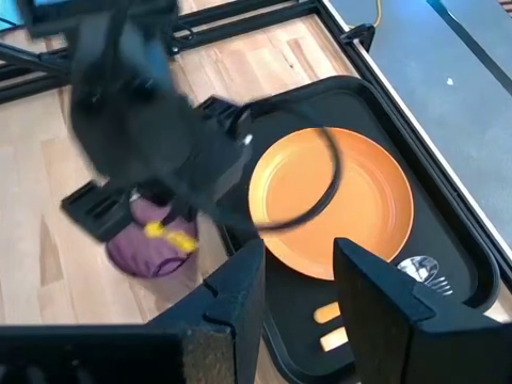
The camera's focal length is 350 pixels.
the tan handle seen at <325, 313> lateral side relative to the gripper:
Right
fingers to the tan handle seen at <325, 313> forward along the tool axis:
295 millimetres
